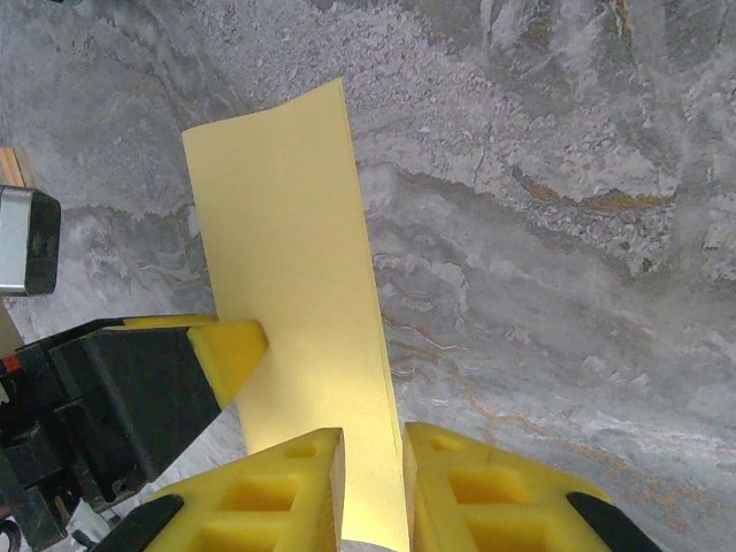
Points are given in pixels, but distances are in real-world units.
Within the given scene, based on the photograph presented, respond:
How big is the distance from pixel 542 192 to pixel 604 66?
1.31 inches

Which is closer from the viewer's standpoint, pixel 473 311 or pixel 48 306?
pixel 473 311

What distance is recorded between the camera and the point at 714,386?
10.6 cm

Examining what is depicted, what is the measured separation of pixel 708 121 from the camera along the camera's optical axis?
9.7 centimetres

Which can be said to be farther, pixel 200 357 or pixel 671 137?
pixel 200 357

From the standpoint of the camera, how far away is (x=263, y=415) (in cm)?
24.4

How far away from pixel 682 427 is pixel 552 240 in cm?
5.7

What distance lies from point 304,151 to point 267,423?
0.15m

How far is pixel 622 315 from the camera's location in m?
0.12

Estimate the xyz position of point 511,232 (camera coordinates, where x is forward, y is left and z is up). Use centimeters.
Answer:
(13.2, -4.2, 1.3)

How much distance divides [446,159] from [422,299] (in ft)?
0.16

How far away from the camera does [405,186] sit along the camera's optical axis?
0.15 m

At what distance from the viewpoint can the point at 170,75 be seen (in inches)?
9.43

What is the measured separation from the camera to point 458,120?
0.14 metres

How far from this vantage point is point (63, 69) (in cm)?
34.0

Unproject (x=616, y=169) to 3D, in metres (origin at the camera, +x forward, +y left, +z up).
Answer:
(0.110, -0.061, 0.026)

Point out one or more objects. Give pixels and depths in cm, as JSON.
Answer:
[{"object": "paper", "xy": [288, 231], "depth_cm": 19.9}]

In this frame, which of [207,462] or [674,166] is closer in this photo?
[674,166]
